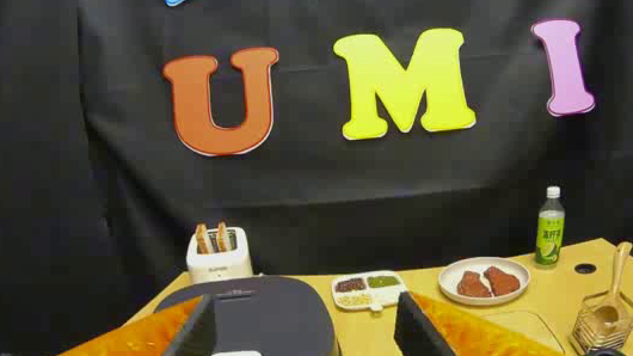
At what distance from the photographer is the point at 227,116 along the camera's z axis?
91.2 centimetres

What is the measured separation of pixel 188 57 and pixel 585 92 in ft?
3.424

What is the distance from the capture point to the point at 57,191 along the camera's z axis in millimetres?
809

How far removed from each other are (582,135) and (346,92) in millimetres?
636

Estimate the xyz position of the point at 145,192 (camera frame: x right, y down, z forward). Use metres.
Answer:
(-0.458, 0.056, 0.952)

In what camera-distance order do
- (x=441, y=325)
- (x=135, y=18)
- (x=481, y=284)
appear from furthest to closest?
(x=135, y=18) → (x=481, y=284) → (x=441, y=325)

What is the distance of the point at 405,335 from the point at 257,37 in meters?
0.904

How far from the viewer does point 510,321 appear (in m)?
0.554

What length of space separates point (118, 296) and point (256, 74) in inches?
31.56

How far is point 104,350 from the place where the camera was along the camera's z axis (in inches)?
3.59

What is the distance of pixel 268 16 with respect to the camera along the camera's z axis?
0.875m

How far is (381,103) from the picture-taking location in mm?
897

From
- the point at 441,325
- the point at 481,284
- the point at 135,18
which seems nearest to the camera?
the point at 441,325

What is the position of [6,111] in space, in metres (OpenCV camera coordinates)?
(-0.738, -0.149, 0.673)

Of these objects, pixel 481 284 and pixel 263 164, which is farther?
pixel 263 164

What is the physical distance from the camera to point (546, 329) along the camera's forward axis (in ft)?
1.646

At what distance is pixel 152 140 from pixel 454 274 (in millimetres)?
808

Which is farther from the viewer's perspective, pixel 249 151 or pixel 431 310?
pixel 249 151

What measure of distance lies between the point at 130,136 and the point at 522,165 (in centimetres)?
101.0

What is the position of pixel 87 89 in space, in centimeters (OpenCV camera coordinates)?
(-63.0, -25.9, 88.5)

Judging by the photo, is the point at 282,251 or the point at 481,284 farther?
the point at 282,251

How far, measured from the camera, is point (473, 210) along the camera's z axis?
2.978 ft

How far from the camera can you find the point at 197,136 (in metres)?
0.916
